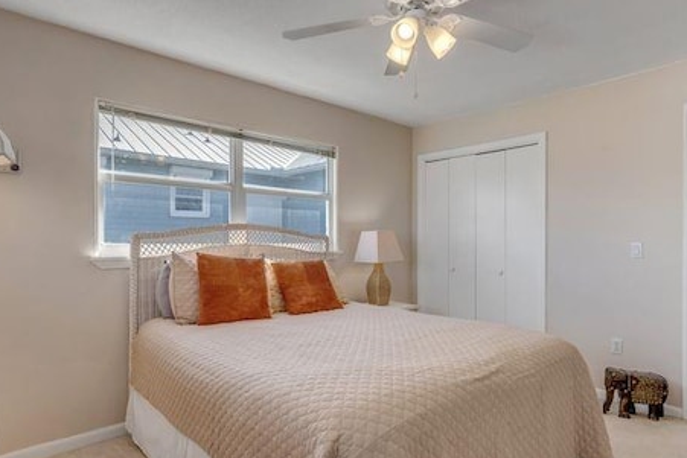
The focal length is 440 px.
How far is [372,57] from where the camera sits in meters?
2.97

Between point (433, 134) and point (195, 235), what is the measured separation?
260 centimetres

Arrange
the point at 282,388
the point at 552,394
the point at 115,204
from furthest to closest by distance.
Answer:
the point at 115,204 → the point at 552,394 → the point at 282,388

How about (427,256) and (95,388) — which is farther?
(427,256)

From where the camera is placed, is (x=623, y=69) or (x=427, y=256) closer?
(x=623, y=69)

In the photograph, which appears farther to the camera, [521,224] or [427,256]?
[427,256]

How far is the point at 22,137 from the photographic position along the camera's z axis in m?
2.56

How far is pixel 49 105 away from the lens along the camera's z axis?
8.70 feet

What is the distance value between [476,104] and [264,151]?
1876mm

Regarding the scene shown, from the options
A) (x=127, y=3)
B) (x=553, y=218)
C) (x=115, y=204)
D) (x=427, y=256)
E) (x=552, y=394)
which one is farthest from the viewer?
(x=427, y=256)

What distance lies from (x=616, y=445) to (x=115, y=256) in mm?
3247

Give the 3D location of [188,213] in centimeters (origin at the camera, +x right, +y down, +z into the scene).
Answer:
(-109, -10, 324)

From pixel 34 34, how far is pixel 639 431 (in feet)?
14.0

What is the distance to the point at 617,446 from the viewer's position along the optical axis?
2441mm

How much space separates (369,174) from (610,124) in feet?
6.73

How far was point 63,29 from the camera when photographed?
2.72 metres

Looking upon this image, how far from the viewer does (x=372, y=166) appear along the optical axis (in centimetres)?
433

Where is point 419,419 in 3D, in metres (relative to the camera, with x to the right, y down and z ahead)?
(0.22, 0.56, 1.26)

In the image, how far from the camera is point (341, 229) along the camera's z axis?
13.3 ft

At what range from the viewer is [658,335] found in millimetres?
2965

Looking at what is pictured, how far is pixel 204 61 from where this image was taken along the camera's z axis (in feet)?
10.3

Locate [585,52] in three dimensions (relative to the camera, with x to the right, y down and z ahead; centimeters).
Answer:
(156, -113, 282)

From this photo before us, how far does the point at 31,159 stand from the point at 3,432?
4.89 feet
